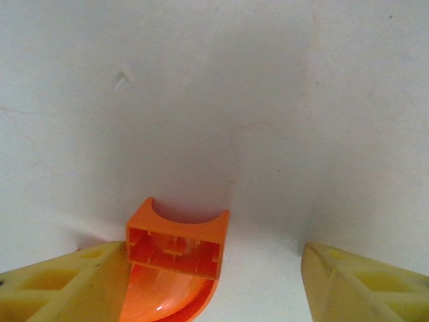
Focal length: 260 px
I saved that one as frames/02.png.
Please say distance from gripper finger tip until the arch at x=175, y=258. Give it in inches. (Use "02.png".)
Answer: About 0.6 inches
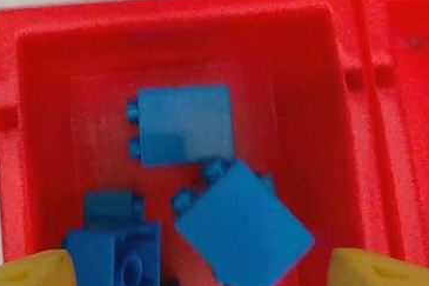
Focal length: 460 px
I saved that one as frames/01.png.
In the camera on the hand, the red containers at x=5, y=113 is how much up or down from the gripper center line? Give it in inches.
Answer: 0.3 inches up
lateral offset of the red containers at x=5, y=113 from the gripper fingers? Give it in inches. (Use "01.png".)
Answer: 2.3 inches left
